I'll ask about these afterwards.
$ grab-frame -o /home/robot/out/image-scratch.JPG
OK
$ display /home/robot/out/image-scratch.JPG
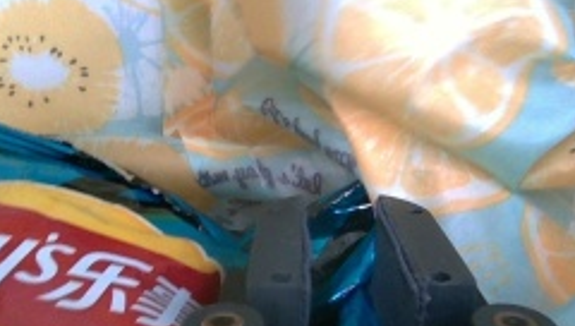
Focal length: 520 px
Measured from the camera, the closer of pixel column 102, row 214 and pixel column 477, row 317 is pixel column 477, row 317.
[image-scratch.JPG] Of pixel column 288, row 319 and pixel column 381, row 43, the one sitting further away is pixel column 381, row 43.
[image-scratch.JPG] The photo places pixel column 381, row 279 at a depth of 9.0 cm.
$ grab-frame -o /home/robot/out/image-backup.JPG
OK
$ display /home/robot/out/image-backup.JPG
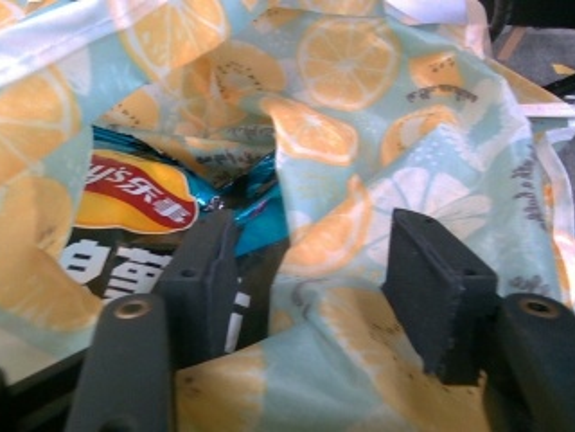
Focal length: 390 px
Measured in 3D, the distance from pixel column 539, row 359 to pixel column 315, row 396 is 3.9 cm.
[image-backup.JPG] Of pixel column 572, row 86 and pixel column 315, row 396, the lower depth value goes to pixel column 315, row 396.
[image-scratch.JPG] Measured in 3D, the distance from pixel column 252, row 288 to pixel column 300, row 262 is 1.0 cm.
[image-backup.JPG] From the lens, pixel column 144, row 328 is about 6.0 cm away.
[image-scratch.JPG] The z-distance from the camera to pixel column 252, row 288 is 7.4 cm.
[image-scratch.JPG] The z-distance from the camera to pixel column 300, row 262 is 8.2 cm.
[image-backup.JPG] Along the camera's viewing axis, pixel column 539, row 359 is 5.5 cm out.
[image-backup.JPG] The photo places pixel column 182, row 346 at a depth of 7.3 cm.
